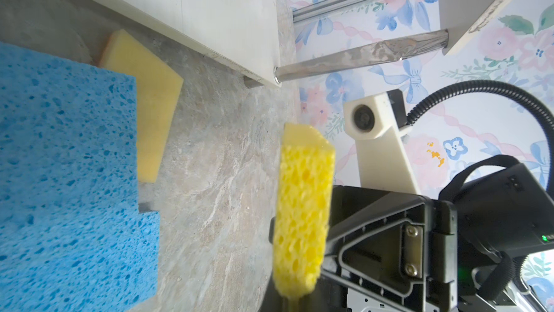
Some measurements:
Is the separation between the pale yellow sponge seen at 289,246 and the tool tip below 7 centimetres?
Yep.
